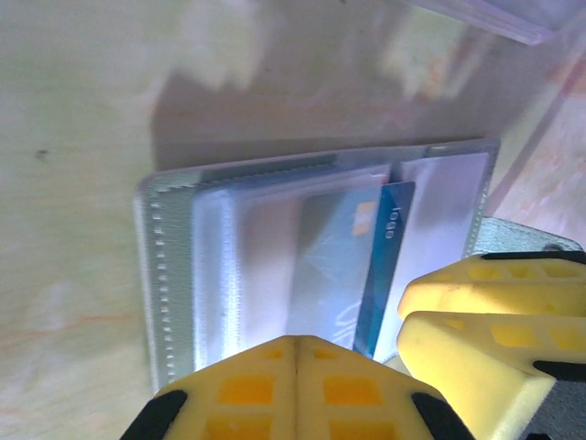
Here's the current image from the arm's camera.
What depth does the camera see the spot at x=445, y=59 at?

Roughly 0.126m

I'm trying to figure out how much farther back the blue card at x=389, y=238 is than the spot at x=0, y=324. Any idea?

Roughly 0.056m

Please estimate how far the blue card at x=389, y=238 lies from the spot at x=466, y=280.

Roughly 0.030m

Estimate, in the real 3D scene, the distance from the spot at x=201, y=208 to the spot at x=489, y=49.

Roughly 0.132m

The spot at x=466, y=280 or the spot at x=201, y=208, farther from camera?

The spot at x=466, y=280

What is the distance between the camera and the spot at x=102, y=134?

Roughly 0.071m

